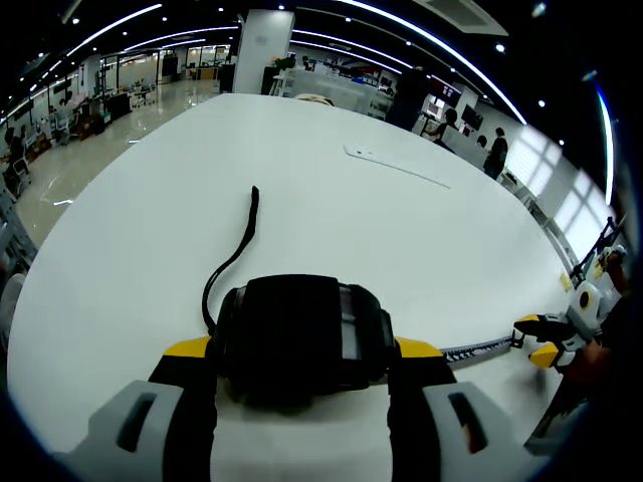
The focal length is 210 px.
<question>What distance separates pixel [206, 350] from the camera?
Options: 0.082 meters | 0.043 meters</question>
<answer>0.082 meters</answer>
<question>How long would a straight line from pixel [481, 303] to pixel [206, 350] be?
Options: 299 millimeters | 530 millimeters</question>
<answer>299 millimeters</answer>
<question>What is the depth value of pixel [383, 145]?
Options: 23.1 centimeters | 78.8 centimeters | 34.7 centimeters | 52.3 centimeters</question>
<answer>52.3 centimeters</answer>
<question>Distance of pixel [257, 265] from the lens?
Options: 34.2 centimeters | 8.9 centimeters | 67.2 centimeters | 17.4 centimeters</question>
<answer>17.4 centimeters</answer>
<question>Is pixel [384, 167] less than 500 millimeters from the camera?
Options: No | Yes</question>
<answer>Yes</answer>
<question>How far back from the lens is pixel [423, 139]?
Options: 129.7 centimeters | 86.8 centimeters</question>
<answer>86.8 centimeters</answer>
